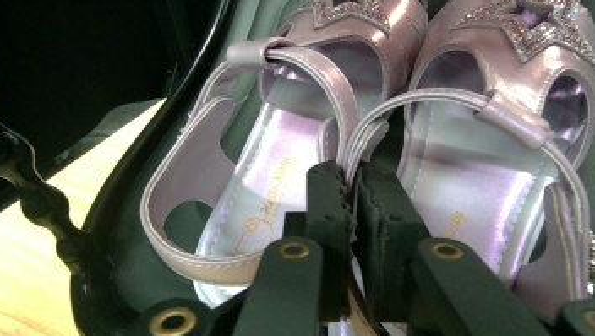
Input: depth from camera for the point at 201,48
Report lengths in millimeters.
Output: Approx. 230 mm
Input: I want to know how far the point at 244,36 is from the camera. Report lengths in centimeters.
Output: Approx. 24.0 cm
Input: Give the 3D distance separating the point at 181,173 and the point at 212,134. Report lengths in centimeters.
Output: Approx. 1.8 cm
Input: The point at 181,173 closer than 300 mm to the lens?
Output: Yes
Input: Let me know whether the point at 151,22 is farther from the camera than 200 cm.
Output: No
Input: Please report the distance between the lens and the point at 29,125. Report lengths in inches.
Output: Approx. 48.9 in
